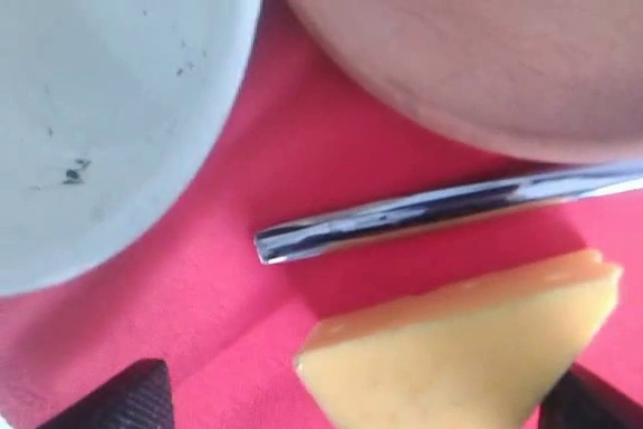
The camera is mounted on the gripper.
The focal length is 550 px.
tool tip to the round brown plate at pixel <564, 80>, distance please 3.3 inches
